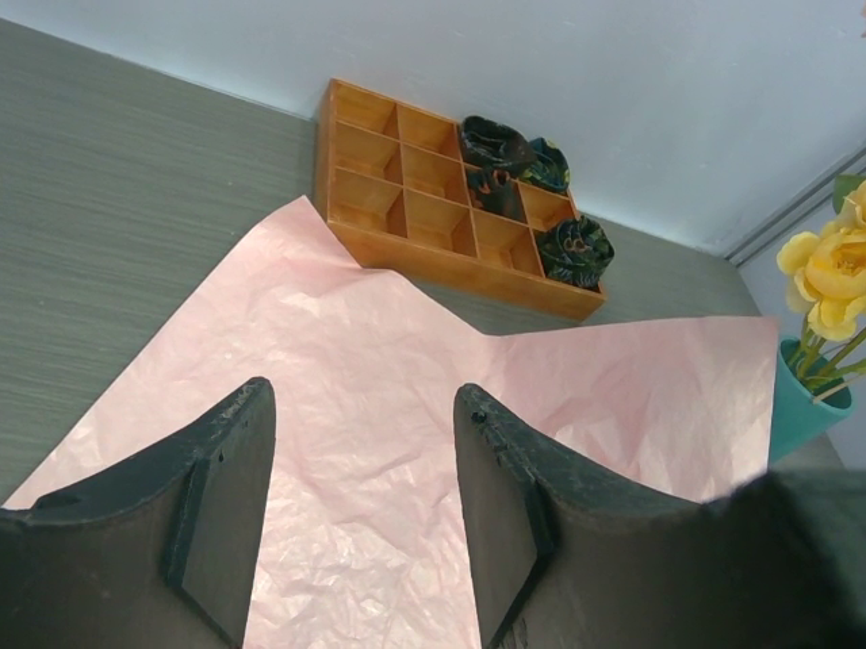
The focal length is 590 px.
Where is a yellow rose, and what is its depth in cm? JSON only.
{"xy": [842, 262], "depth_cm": 32.2}
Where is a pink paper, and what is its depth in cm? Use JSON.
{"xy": [647, 392], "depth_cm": 46.6}
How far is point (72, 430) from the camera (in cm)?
40.1
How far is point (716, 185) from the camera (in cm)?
87.1
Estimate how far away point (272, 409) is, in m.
0.15
